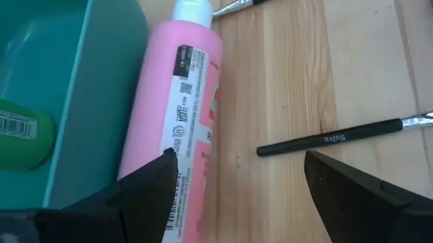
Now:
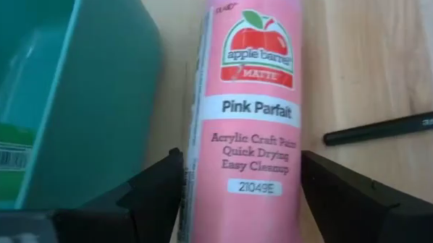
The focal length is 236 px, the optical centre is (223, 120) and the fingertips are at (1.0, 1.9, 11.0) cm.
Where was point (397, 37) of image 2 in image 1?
[314, 75]
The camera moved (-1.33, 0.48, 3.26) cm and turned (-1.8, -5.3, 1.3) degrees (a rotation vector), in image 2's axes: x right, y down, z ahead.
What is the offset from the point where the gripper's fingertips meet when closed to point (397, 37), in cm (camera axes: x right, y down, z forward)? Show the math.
Match in image 1: (314, 75)
Lens distortion: small
Corrected for the turn = (314, 75) rotated by (1.8, 5.3, -1.3) degrees = (340, 63)
Shift in x = 340 - 397 = -57 px
Pixels from centre = 340 - 223 = 117 px
Depth = (focal length × move right - pixels from centre × move ahead) / shift = (236 × (-1.33) - 117 × 3.26) / (-57) = (-313.88 - 381.42) / (-57) = -695.3 / (-57) = 12.2 cm
Right of the camera ≈ 9.1 cm
Down from the camera ≈ -4.4 cm
Offset = (right, down, depth) - fingertips = (9.1, -4.4, 12.2) - (1.0, 1.9, 11.0) = (8.1, -6.3, 1.2) cm
Would the fingertips close on that exact spot? no
